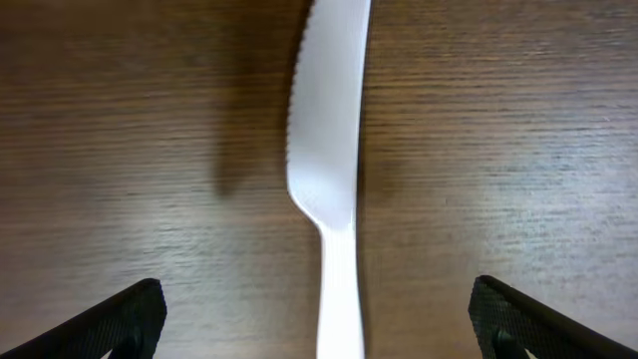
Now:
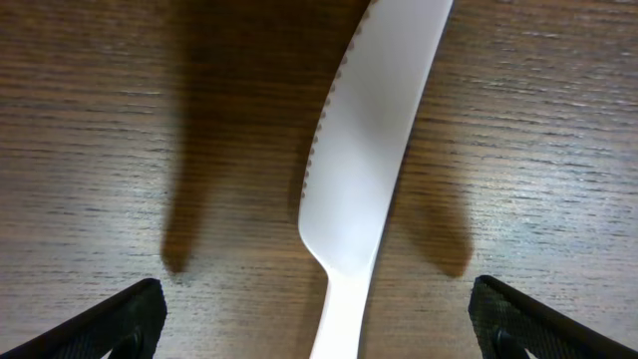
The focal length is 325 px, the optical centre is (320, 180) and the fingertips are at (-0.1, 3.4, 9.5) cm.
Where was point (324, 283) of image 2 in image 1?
[321, 242]
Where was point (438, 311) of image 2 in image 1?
[425, 259]
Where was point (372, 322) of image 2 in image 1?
[367, 276]
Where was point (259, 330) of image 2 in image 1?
[274, 292]
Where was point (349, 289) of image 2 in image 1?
[340, 247]
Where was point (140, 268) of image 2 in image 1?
[170, 242]
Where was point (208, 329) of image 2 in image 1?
[231, 295]
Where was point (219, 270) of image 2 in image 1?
[232, 237]
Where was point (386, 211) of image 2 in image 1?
[357, 170]
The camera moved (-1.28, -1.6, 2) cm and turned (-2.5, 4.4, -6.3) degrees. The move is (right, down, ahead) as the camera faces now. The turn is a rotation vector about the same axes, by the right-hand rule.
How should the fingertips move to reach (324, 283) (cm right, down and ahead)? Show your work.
In image 1: (321, 242)
Lens distortion: small
With the camera's turn undone = (321, 242) rotated by (2.5, -4.4, 6.3) degrees = (290, 226)
Disparity in y = 226 - 283 = -57 px
Pixels from centre = 226 - 180 = 46 px
Depth = (focal length * move down - pixels from centre * move ahead) / disparity = (325 * (-1.6) - 46 * 2) / (-57) = (-520 - 92) / (-57) = -612 / (-57) = 10.7 cm
Right of the camera = (x - centre x) * depth / focal length = (324 - 320) * 10.7 / 325 = 0.1 cm
Down from the camera = (y - centre y) * depth / focal length = (283 - 180) * 10.7 / 325 = 3.4 cm
From the fingertips = (right, down, depth) - fingertips = (0.1, 3.4, 10.7) - (-0.1, 3.4, 9.5) = (0.2, 0.0, 1.2) cm
Would closing now pinch that exact spot? maybe
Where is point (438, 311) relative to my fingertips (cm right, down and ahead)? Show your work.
In image 1: (425, 259)
Lens distortion: small
With the camera's turn undone = (425, 259) rotated by (2.5, -4.4, 6.3) degrees = (389, 252)
Disparity in y = 252 - 311 = -59 px
Pixels from centre = 252 - 180 = 72 px
Depth = (focal length * move down - pixels from centre * move ahead) / disparity = (325 * (-1.6) - 72 * 2) / (-59) = (-520 - 144) / (-59) = -664 / (-59) = 11.3 cm
Right of the camera = (x - centre x) * depth / focal length = (438 - 320) * 11.3 / 325 = 4.1 cm
Down from the camera = (y - centre y) * depth / focal length = (311 - 180) * 11.3 / 325 = 4.6 cm
From the fingertips = (right, down, depth) - fingertips = (4.1, 4.6, 11.3) - (-0.1, 3.4, 9.5) = (4.2, 1.2, 1.8) cm
Would closing now pinch that exact spot? no
